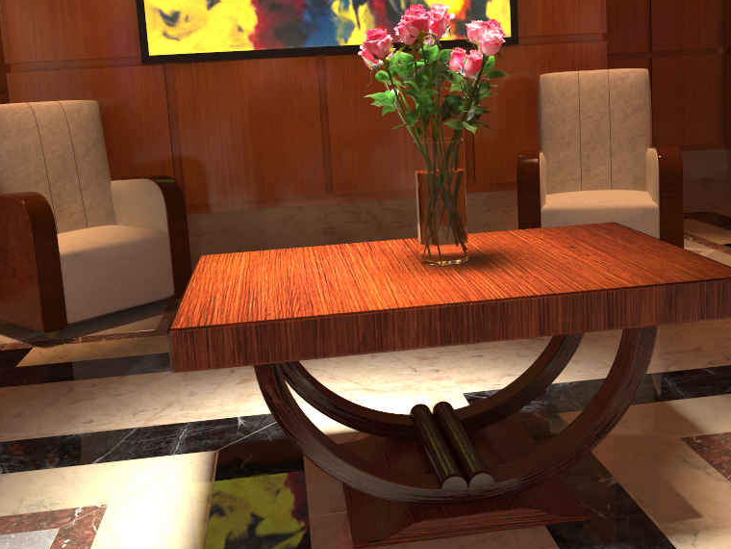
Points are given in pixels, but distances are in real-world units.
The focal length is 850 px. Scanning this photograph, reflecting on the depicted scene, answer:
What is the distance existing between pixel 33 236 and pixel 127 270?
446mm

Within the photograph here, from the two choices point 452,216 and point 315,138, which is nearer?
point 452,216

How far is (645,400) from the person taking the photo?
2513 mm

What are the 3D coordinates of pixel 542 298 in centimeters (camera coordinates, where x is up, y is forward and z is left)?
(-5, 166, -35)

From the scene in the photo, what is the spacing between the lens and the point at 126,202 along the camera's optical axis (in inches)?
159

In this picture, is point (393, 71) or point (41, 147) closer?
point (393, 71)

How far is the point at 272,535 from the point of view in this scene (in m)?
1.92

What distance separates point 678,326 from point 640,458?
1.18 meters

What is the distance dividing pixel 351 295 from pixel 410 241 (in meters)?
0.58

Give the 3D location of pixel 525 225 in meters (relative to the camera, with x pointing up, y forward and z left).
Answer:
(0.23, 3.93, -0.74)

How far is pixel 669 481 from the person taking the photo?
203 cm

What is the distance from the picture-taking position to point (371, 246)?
227cm

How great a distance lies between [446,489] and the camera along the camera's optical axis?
1.88 m

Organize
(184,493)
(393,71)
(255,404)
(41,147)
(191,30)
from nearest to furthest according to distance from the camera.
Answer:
(393,71) → (184,493) → (255,404) → (41,147) → (191,30)

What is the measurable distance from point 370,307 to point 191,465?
35.5 inches

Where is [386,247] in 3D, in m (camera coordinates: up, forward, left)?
(0.07, 2.25, -0.05)

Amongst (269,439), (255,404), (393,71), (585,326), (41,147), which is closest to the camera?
(585,326)

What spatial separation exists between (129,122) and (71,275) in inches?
47.8

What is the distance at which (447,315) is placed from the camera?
1.65 meters

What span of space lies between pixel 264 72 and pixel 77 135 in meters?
1.04

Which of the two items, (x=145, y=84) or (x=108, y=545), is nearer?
(x=108, y=545)

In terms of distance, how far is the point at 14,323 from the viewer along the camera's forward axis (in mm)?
3669

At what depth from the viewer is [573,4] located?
4582mm
